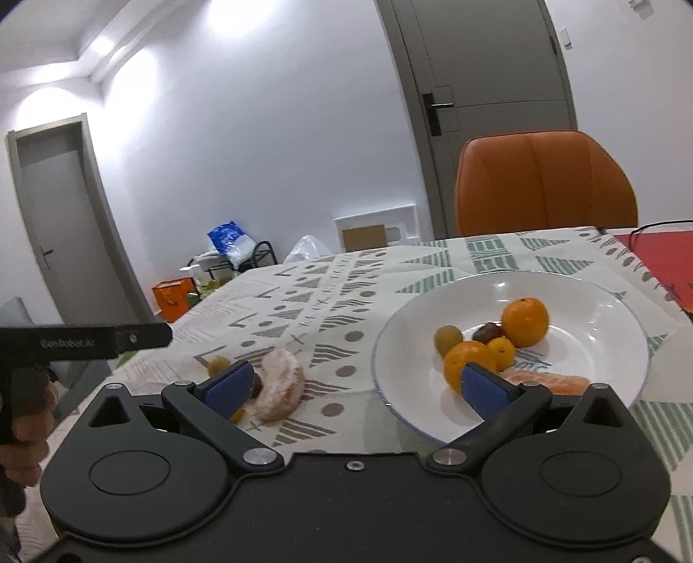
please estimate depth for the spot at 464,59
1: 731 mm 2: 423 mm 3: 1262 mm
3
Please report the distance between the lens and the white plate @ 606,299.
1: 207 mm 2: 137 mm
1
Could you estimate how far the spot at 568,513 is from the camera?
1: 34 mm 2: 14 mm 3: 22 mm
1
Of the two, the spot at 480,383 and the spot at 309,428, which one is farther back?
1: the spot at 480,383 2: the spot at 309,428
2
